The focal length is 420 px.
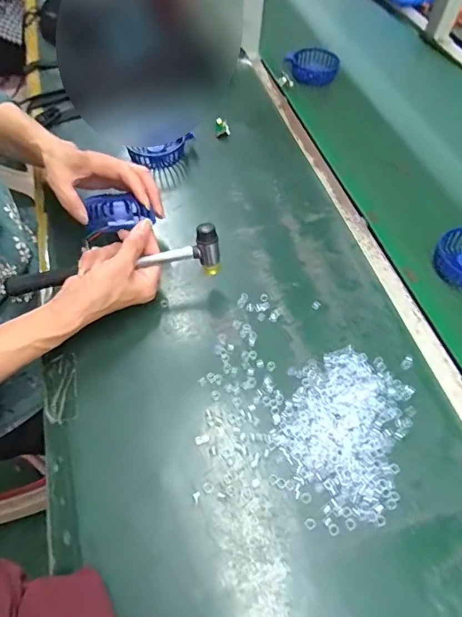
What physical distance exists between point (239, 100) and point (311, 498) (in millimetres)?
621

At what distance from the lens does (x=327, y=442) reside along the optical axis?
1.370ft

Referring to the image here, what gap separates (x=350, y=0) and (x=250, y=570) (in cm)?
124.7

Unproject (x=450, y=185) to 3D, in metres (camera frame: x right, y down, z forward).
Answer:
(0.477, -0.267, 0.921)

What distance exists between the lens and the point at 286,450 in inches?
16.50

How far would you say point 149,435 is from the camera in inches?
16.94

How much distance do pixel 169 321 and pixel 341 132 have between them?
622mm

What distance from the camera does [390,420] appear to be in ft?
1.44

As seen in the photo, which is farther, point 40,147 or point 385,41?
point 385,41

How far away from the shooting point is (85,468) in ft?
1.34

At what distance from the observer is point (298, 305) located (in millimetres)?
518

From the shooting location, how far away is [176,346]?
1.584 ft

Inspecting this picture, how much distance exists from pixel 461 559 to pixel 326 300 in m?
0.29

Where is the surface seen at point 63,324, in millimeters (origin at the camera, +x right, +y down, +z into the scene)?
(-171, 17, 431)

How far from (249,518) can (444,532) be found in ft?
0.58

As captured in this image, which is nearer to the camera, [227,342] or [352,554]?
[352,554]

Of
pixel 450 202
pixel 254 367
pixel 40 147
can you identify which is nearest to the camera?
pixel 254 367

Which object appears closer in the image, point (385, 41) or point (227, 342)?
point (227, 342)

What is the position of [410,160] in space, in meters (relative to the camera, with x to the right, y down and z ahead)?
(0.378, -0.310, 0.889)

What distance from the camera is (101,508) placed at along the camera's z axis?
0.39 m

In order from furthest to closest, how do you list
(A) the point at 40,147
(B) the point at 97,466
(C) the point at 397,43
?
(C) the point at 397,43, (A) the point at 40,147, (B) the point at 97,466

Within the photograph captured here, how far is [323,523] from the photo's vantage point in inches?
15.21

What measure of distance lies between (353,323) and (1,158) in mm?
546
